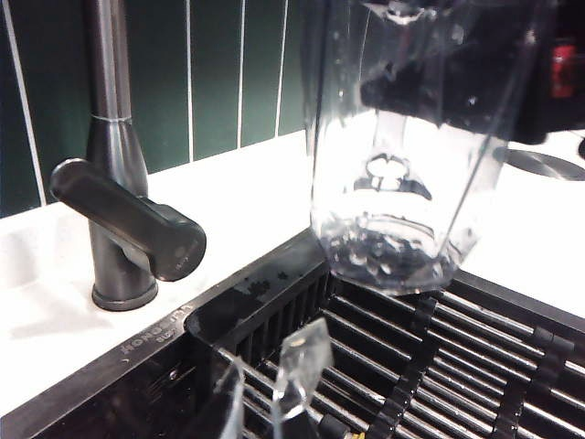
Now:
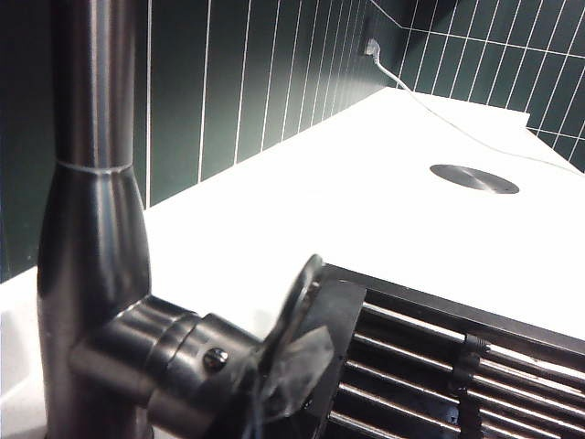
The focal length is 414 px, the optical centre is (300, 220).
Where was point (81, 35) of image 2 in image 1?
[98, 49]
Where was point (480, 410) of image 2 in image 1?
[438, 348]
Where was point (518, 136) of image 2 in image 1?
out of view
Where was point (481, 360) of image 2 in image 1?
[437, 304]
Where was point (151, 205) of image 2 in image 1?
[194, 160]
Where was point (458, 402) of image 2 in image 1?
[421, 340]
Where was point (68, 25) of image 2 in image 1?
[92, 44]
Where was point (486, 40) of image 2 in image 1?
out of view
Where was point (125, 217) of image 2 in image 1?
[127, 147]
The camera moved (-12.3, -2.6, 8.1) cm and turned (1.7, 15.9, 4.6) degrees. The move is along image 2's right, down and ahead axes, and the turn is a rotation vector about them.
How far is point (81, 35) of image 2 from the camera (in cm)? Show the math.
In image 1: (98, 49)
Lens distortion: small
With the camera's turn undone = (98, 49) rotated by (-1.7, -15.9, -4.6) degrees = (-84, 54)
Parallax in x = -84 - 81 = -165 px
Pixels from centre = -84 - 300 = -384 px
Depth = (focal length · move right - pixels from centre · move ahead) / parallax = (414 · (-12.3) - (-384) · 8.1) / (-165) = (-5092.2 - (-3110.4)) / (-165) = -1981.8 / (-165) = 12.0 cm
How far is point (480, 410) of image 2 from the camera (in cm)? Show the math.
In image 1: (438, 348)
Lens distortion: small
With the camera's turn undone = (438, 348) rotated by (-1.7, -15.9, -4.6) degrees = (329, 348)
Parallax in x = 329 - 480 = -151 px
Pixels from centre = 329 - 300 = 29 px
Depth = (focal length · move right - pixels from centre · move ahead) / parallax = (414 · (-12.3) - 29 · 8.1) / (-151) = (-5092.2 - 234.9) / (-151) = -5327.1 / (-151) = 35.3 cm
